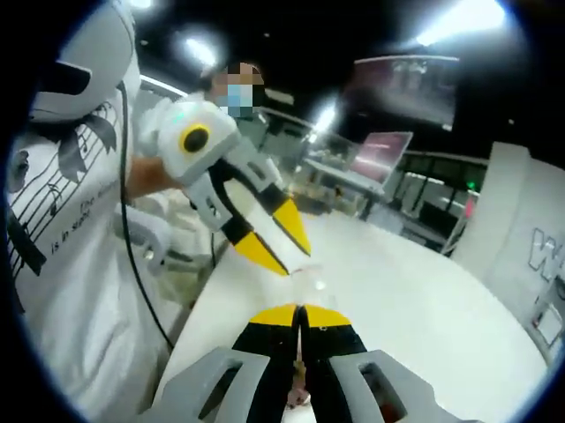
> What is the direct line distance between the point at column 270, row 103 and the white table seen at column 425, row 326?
4304 millimeters
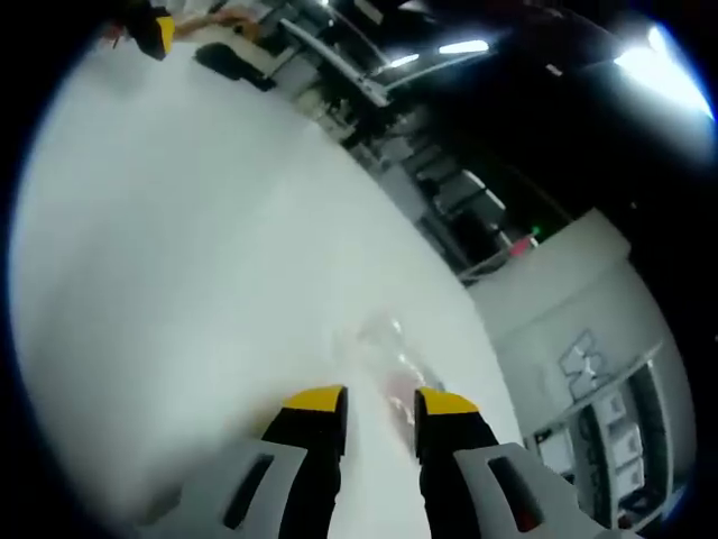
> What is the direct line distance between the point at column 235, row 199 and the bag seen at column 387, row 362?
170 millimeters
